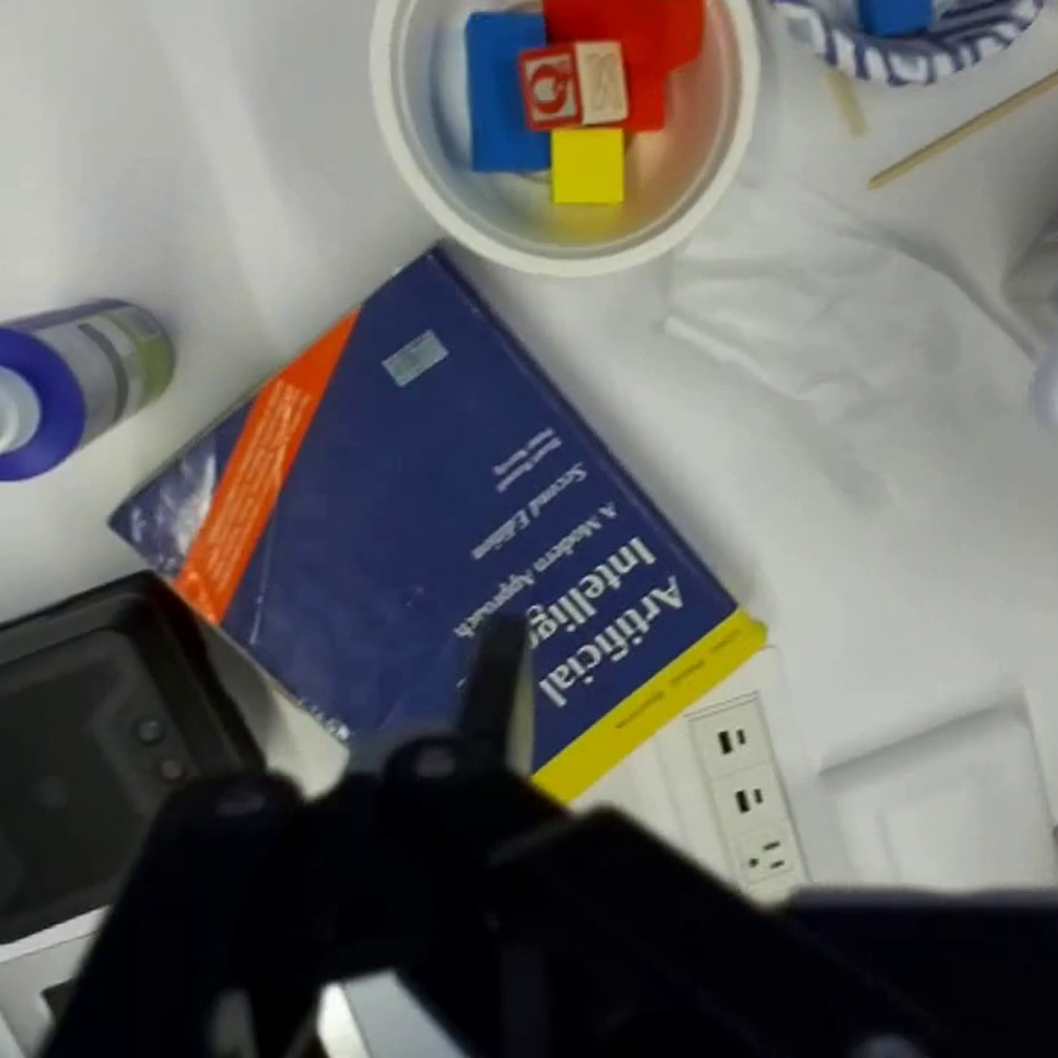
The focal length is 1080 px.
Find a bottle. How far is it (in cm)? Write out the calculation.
Location: (30, 384)
Opposite edges: (17, 321), (49, 469)
Apparent size = √((49 - 17)² + (469 - 321)²) = 151 px
Physical size ≈ 4.9 cm
Depth = focal length × physical size / apparent size = 1080 × 4.9 / 151 = 35.0 cm
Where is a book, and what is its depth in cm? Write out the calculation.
Location: (403, 501)
Opposite edges: (269, 380), (604, 772)
Apparent size = √((604 - 269)² + (772 - 380)²) = 516 px
Physical size ≈ 24.2 cm
Depth = focal length × physical size / apparent size = 1080 × 24.2 / 516 = 50.7 cm
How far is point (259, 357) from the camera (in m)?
0.498
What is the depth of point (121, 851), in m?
0.469
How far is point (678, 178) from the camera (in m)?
0.471
